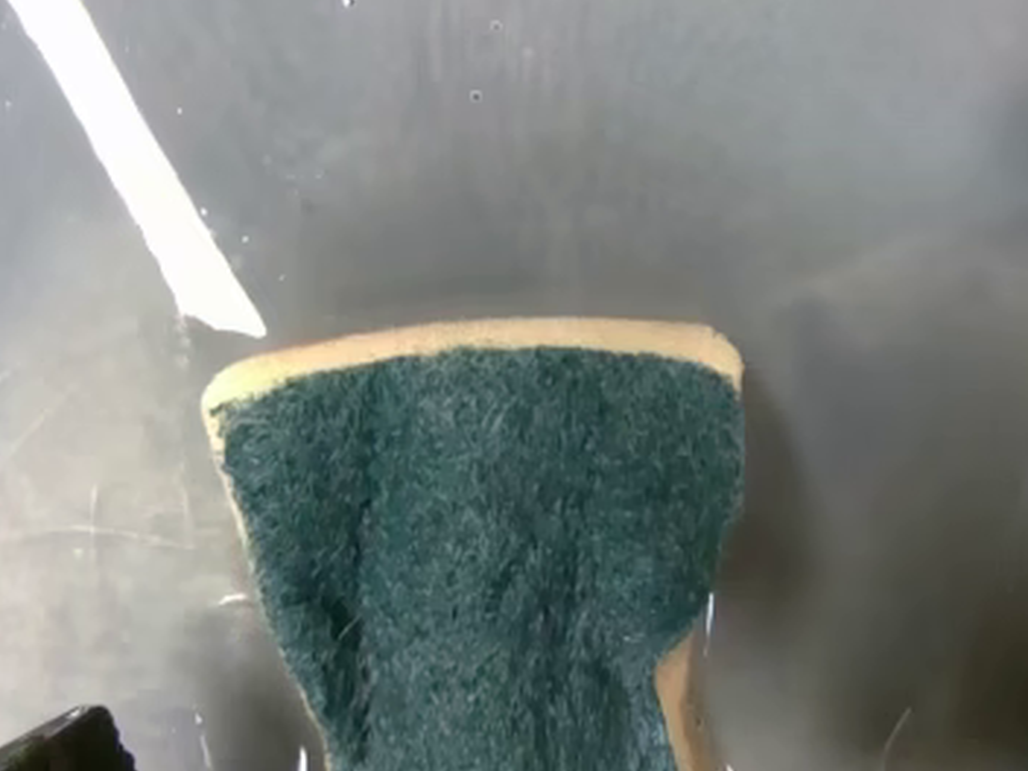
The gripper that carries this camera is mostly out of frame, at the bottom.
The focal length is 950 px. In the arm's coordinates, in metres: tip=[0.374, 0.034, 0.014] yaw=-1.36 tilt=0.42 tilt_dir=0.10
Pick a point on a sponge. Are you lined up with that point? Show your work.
Sponge: at (483, 465)
Where the gripper would land: (596, 757)
Error right in the picture ≈ -0.011 m
Error up in the picture ≈ 0.030 m
Picture right, in the arm's axes = (cos(yaw), sin(yaw)) = (cos(-1.36), sin(-1.36)) = (0.209, -0.978)
Picture up, in the arm's axes = (-sin(yaw), cos(yaw)) = (0.978, 0.209)
Move = error right × picture right + error up × picture up = -0.011 × (0.209, -0.978) + 0.030 × (0.978, 0.209) = (0.027, 0.017) m
Goal = tip + move = (0.374, 0.034) + (0.027, 0.017) = (0.401, 0.051) m
Length of the move = √(0.027² + 0.017²) = 0.032 m
Lined up (within 0.02 m)? 0.032 ≥ 0.02, so no
